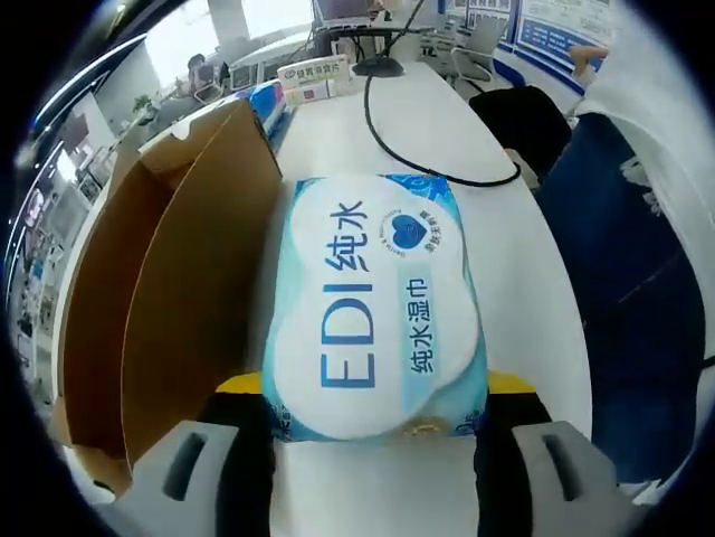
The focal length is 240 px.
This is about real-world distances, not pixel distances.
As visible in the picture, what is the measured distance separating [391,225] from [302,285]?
45 millimetres

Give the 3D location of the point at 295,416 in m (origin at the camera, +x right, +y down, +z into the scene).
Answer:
(-0.026, 0.050, 0.068)

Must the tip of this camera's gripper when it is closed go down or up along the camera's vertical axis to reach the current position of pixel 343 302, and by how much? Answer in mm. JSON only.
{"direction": "up", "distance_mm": 39}

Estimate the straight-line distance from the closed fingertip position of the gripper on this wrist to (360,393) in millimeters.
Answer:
54

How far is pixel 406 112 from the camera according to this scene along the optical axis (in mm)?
253

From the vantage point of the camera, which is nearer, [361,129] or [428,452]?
[428,452]

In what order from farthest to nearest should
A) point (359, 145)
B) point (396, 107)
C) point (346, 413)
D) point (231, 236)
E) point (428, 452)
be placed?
1. point (396, 107)
2. point (359, 145)
3. point (231, 236)
4. point (428, 452)
5. point (346, 413)

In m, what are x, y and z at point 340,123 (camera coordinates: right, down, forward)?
(-0.037, -0.180, 0.245)

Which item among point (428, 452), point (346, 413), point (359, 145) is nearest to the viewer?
point (346, 413)

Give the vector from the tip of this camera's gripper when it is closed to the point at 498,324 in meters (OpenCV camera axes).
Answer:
(0.084, -0.017, 0.008)

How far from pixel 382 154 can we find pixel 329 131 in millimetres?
84

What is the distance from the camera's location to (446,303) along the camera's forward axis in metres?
0.084

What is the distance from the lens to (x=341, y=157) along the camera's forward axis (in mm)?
210

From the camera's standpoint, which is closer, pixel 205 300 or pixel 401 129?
pixel 205 300

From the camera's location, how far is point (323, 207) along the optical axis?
0.344 feet

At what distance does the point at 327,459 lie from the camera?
0.102m

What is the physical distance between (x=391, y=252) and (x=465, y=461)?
127mm

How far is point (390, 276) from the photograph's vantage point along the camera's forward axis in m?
0.089

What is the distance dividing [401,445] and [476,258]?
0.129 m

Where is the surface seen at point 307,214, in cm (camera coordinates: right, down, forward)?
(-2.9, -2.6, 10.4)

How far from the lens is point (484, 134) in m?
0.226

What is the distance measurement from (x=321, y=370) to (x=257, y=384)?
36 mm

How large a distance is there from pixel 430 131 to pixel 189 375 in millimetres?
298

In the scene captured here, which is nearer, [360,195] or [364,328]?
[364,328]

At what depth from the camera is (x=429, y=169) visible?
0.194m

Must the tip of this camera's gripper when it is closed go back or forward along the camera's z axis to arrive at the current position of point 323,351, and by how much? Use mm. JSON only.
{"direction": "back", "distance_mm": 47}

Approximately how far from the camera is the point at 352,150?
0.214 meters
